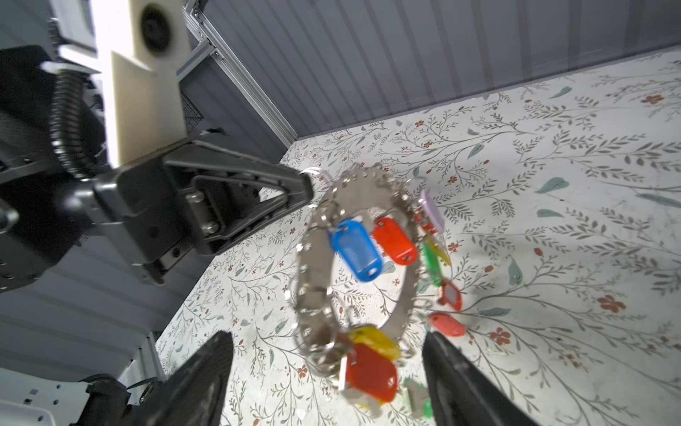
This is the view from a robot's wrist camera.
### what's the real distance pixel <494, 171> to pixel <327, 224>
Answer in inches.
Roughly 12.6 inches.

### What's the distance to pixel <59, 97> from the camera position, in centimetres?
It's 14.3 centimetres away.

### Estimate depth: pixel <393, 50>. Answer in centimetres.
Somewhere near 50.6 centimetres.

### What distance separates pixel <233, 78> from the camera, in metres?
About 0.789 metres.

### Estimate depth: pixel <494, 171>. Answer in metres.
About 0.345 metres from the camera.

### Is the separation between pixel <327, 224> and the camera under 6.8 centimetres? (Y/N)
N

